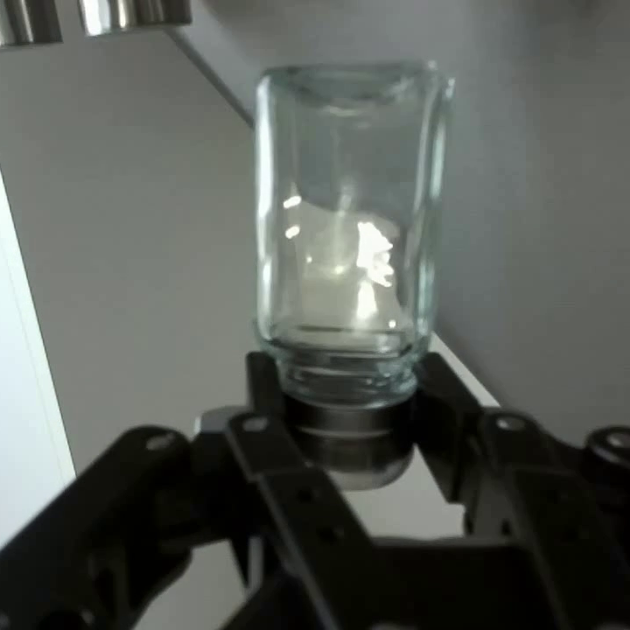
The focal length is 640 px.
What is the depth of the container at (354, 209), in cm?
14.7
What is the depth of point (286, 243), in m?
0.148
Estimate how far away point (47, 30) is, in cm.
20.5
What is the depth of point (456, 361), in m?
0.339
